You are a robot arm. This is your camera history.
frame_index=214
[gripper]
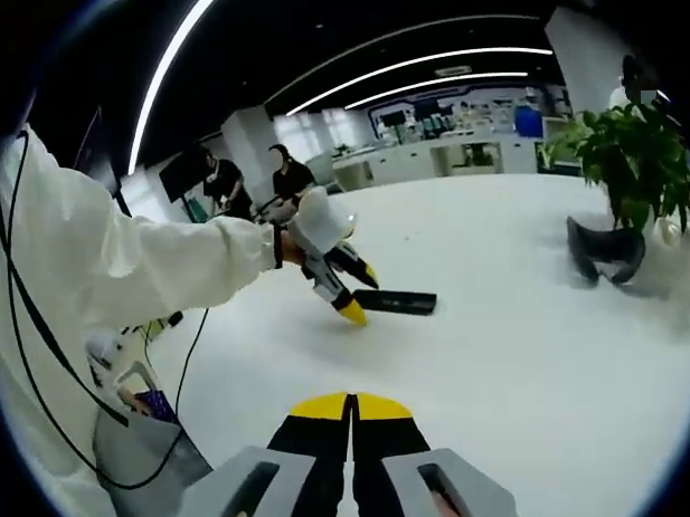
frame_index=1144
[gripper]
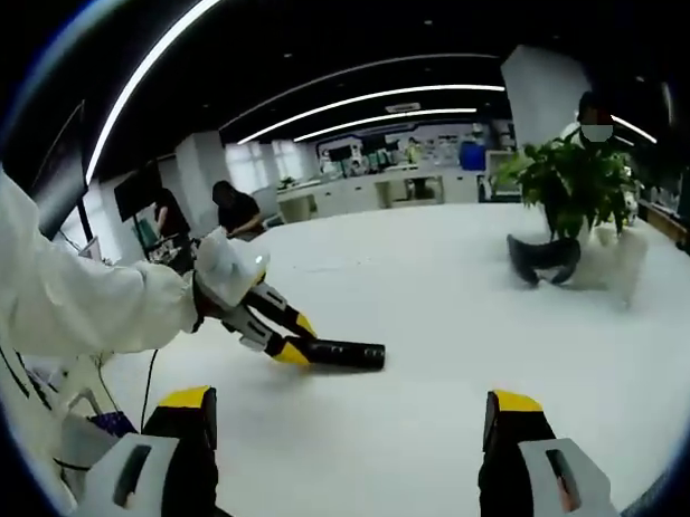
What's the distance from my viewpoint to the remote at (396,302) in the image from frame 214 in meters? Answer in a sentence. The remote at (396,302) in the image from frame 214 sits 0.36 metres from the camera.
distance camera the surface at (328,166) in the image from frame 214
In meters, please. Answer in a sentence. The camera depth at the surface at (328,166) in the image from frame 214 is 2.36 metres.
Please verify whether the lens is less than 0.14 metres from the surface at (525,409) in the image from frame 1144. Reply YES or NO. YES.
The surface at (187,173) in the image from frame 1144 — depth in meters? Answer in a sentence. The picture puts the surface at (187,173) in the image from frame 1144 at a depth of 3.12 metres.
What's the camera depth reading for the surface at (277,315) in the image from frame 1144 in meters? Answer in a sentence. In camera coordinates, the surface at (277,315) in the image from frame 1144 has a depth of 0.31 metres.
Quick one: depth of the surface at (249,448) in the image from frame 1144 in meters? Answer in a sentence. The z-distance from the camera to the surface at (249,448) in the image from frame 1144 is 0.20 metres.
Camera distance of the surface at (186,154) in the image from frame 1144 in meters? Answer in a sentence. The estimated depth of the surface at (186,154) in the image from frame 1144 from the camera is 3.00 metres.
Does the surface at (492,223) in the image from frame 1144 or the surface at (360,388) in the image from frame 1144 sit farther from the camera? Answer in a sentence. Out of the surface at (492,223) in the image from frame 1144 and the surface at (360,388) in the image from frame 1144, the one further from the camera is the surface at (492,223) in the image from frame 1144.
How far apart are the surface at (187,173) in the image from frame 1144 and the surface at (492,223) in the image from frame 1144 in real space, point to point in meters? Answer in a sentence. Between the surface at (187,173) in the image from frame 1144 and the surface at (492,223) in the image from frame 1144, the distance is 4.18 metres.
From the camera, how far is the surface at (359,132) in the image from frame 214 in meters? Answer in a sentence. Looking through the camera, the surface at (359,132) in the image from frame 214 is about 4.65 metres away.
